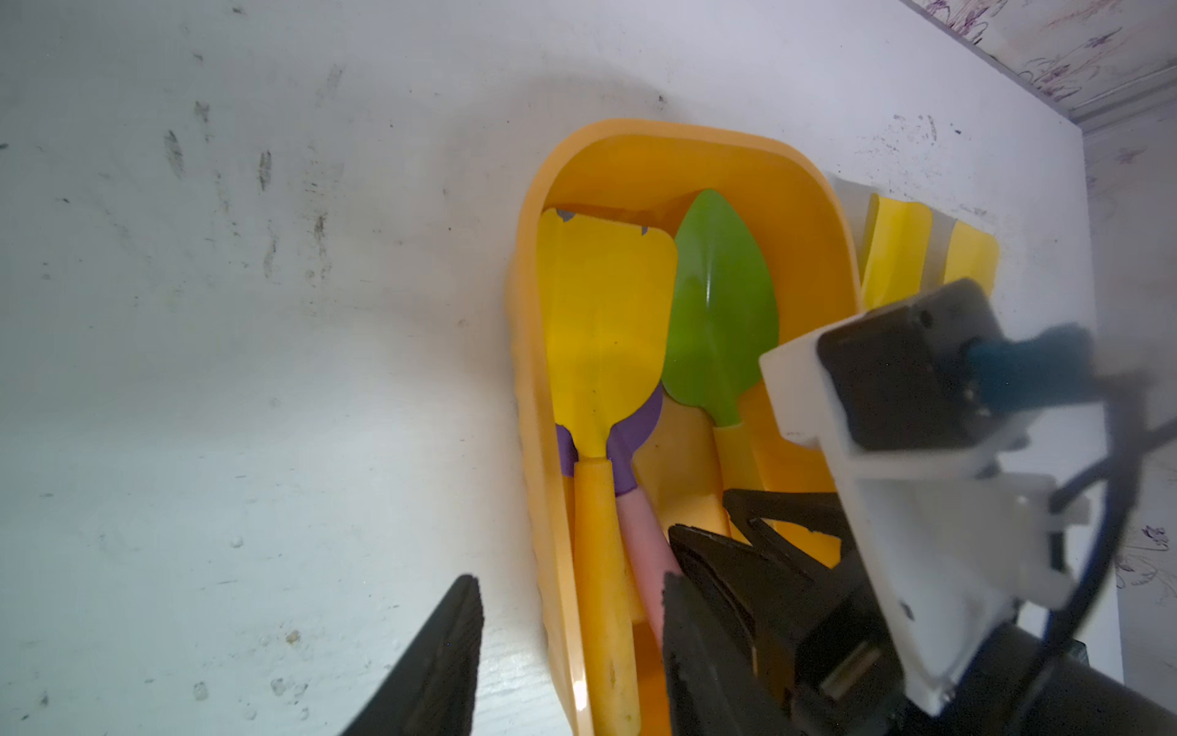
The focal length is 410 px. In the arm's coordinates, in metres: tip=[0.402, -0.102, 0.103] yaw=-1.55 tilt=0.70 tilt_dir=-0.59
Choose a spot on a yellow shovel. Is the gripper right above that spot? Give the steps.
Yellow shovel: pixel (607, 264)
Spot straight below the gripper: (488, 505)
Gap right in the image ~ 0.045 m
Gap up in the image ~ 0.098 m
Image right, in the arm's axes = (cos(yaw), sin(yaw)) = (cos(-1.55), sin(-1.55)) = (0.021, -1.000)
Image up, in the arm's axes = (-sin(yaw), cos(yaw)) = (1.000, 0.021)
Move = gap right * image right + gap up * image up = 0.045 * (0.021, -1.000) + 0.098 * (1.000, 0.021) = (0.099, -0.043) m
Target = tip + move = (0.402, -0.102) + (0.099, -0.043) = (0.501, -0.145) m
Length of the move = sqrt(0.099**2 + (-0.043)**2) = 0.108 m
Lined up (within 0.02 m)? 0.108 >= 0.02, so no
